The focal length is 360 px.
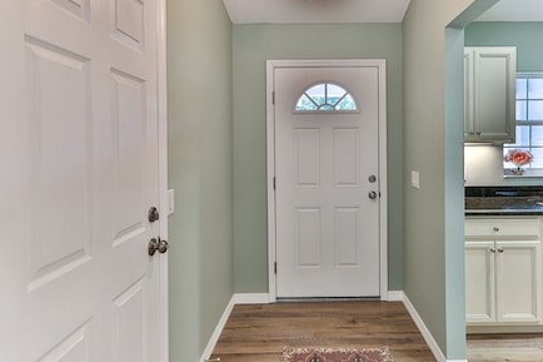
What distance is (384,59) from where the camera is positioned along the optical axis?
2832 mm

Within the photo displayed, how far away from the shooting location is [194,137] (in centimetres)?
208

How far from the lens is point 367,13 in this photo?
2676 mm

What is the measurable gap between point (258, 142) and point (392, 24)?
150 cm

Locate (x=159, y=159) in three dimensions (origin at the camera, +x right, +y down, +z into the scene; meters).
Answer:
(-0.46, -0.10, 1.57)

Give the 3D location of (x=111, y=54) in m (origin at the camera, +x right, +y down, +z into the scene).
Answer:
(-0.50, -0.41, 1.19)

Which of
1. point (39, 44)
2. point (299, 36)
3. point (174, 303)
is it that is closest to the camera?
point (39, 44)

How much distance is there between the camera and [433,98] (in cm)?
210

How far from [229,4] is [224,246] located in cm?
185

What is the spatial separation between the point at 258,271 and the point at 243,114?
1336 mm

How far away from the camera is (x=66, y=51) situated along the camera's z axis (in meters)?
0.99

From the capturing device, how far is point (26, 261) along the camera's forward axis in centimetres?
90

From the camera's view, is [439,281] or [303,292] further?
[303,292]

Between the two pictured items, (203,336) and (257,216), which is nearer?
(203,336)

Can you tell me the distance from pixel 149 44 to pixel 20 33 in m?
0.64

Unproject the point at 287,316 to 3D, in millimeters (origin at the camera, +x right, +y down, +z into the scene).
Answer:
(141, 1038, 2883)

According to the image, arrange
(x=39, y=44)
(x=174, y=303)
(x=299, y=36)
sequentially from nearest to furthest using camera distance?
1. (x=39, y=44)
2. (x=174, y=303)
3. (x=299, y=36)

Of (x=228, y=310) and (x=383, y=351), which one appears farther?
(x=228, y=310)

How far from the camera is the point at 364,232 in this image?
3003mm

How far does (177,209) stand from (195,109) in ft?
2.00

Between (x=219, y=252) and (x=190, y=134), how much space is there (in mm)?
1025

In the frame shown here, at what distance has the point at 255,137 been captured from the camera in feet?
10.00

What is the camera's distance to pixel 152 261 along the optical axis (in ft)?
5.04
